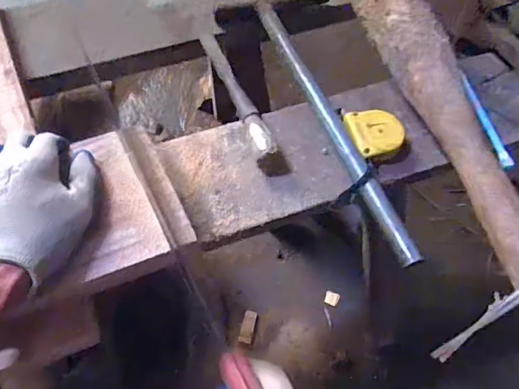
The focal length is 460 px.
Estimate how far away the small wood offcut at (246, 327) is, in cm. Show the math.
Endpoints: (252, 311), (244, 344)
Physical span ≈ 6.5 cm
Span in the image = √((252 - 244)² + (344 - 311)²) = 34 px
Depth = focal length · physical span / span in the image = 460 · 6.5 / 34 = 87.9 cm
